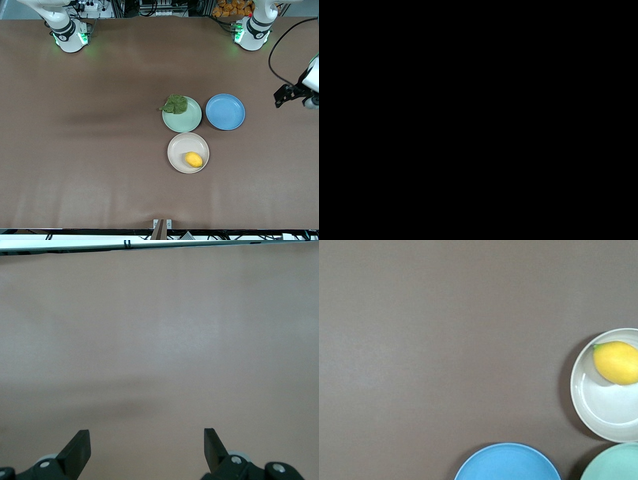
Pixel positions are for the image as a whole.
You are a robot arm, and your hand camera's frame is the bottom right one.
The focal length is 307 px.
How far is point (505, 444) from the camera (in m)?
0.531
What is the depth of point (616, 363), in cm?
48.1
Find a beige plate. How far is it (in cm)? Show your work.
Location: (627, 409)
Edges: (627, 328), (627, 441)
Size in the image = 441 − 328 = 113 px
Real size ≈ 19.7 cm
Distance from the camera = focal length × real size ÷ size in the image = 307 × 19.7 ÷ 113 = 53.5 cm
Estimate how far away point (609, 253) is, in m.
0.544
